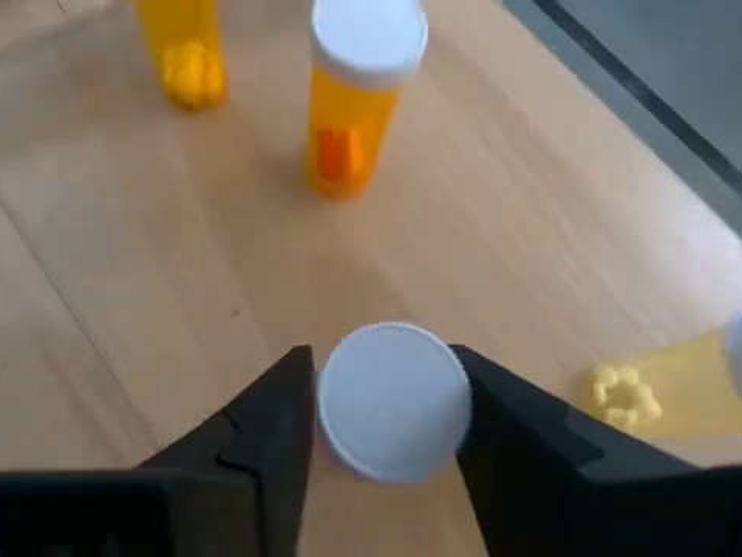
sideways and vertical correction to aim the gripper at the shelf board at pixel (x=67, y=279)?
left: 89 millimeters; up: 5 millimeters
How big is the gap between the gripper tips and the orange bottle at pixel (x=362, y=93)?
62 millimeters
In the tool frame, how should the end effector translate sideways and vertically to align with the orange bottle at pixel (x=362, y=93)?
left: 5 millimeters; up: 55 millimeters
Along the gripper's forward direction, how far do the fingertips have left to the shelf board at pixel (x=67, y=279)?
39 millimeters
